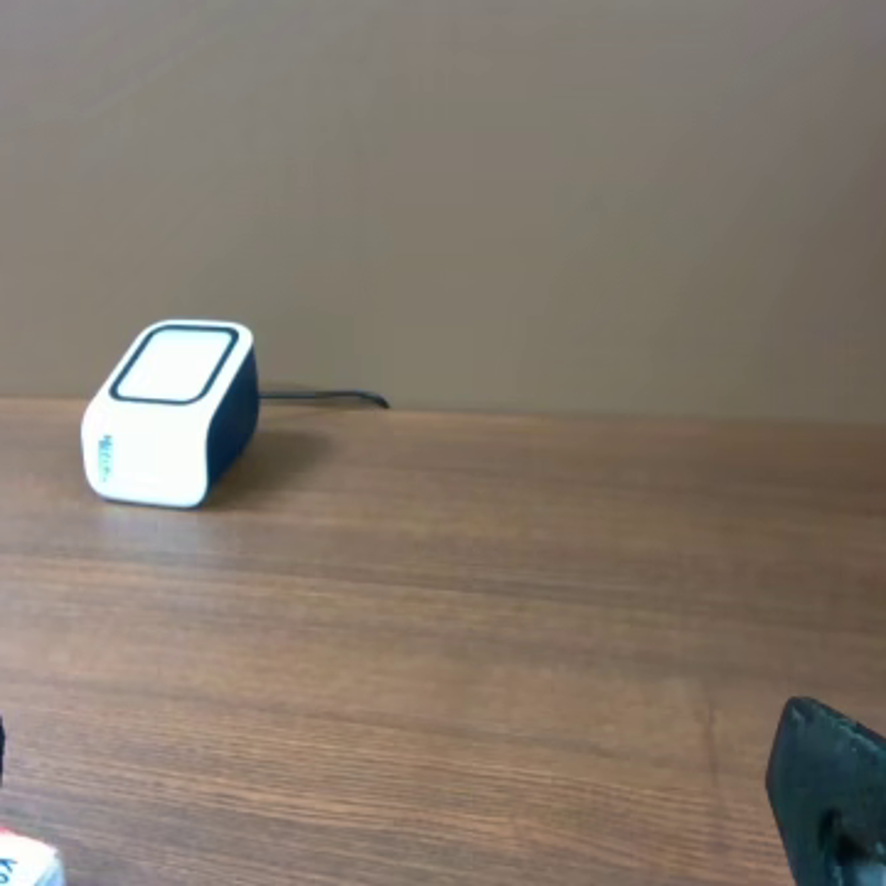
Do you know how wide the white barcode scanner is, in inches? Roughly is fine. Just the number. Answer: 4
